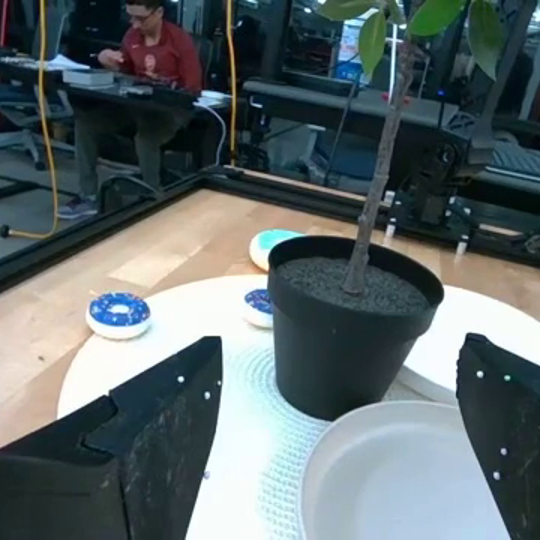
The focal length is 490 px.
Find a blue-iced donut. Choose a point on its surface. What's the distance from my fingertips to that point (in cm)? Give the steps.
Where the fingertips would meet: pixel (343, 360), depth: about 11.0 cm
Blue-iced donut: pixel (119, 312), depth: about 38.8 cm
Ahead = object depth - fingertip depth = 38.8 - 11.0 = 27.8 cm
Right of the fingertips: about -15.3 cm
Down from the fingertips: about 1.1 cm
Distance = sqrt(ahead^2 + right^2 + down^2) = sqrt(27.8^2 + (-15.3)^2 + 1.1^2) = 31.8 cm
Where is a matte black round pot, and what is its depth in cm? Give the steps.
Pixel: (342, 345)
Edges: (273, 327), (428, 327)
Size in pixels = 428 - 273 = 155 px
Real size: about 10.2 cm
Distance from the camera = focal length * real size / size in pixels = 490 * 10.2 / 155 = 32.2 cm
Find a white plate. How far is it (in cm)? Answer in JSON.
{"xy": [392, 485], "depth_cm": 29.4}
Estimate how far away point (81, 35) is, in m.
2.687
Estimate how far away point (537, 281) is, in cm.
66.6
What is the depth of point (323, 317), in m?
0.292
